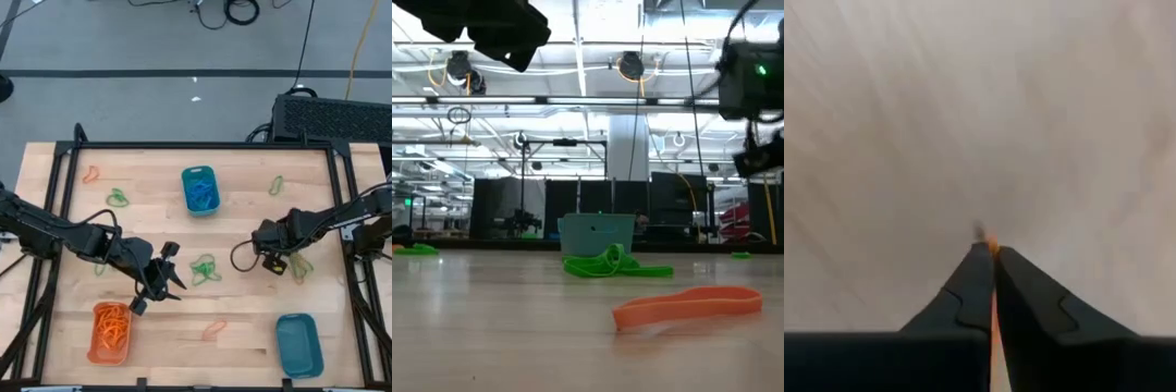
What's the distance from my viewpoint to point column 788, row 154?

9.5 centimeters or so.

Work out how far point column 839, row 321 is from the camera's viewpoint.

Estimated at 11.0 centimeters.

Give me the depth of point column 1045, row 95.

About 11.0 centimeters.

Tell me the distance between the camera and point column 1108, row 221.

Maybe 12.6 centimeters.

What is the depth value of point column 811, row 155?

Looks like 9.7 centimeters.

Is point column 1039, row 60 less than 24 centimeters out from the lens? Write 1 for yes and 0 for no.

1

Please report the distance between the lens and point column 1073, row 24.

It's about 10.7 centimeters away.

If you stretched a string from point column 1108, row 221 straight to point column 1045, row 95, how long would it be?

Best guess: 5.0 centimeters.

